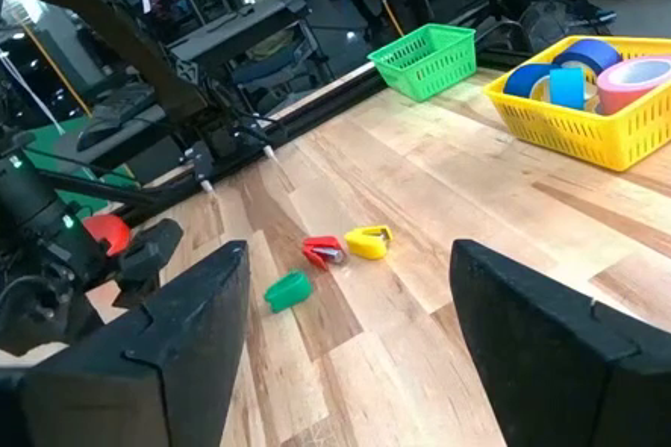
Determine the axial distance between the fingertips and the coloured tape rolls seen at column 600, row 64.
about 12.8 in
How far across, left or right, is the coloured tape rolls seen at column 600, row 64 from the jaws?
right: 9.3 in
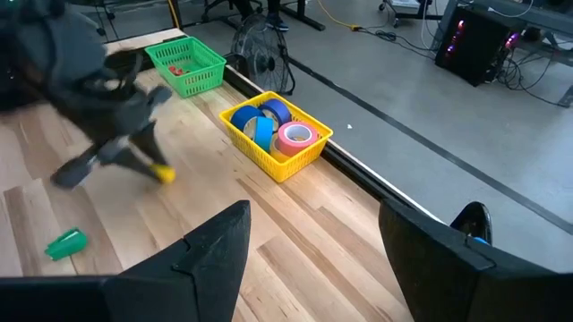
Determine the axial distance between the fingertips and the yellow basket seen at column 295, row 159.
about 11.4 in
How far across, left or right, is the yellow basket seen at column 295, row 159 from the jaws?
left: 0.2 in
